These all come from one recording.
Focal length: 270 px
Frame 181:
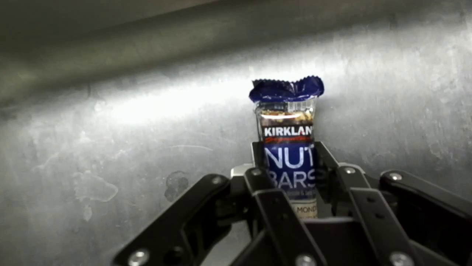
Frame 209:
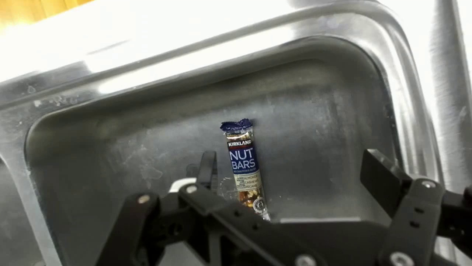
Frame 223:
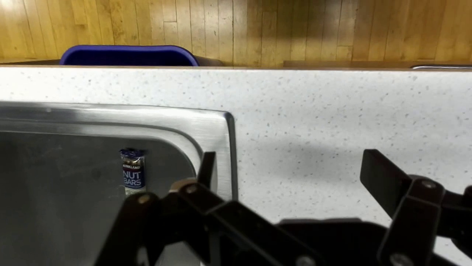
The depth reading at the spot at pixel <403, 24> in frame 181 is 17.9 cm.
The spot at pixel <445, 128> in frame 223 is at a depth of 25.3 cm.
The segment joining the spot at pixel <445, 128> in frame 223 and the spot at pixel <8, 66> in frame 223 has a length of 46.6 cm.
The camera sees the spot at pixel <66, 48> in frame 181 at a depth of 18.4 cm.
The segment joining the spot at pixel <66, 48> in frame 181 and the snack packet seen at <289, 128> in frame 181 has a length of 15.9 cm.
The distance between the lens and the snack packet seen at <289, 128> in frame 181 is 15.6 cm.
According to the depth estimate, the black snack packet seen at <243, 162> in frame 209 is 34.9 cm from the camera.
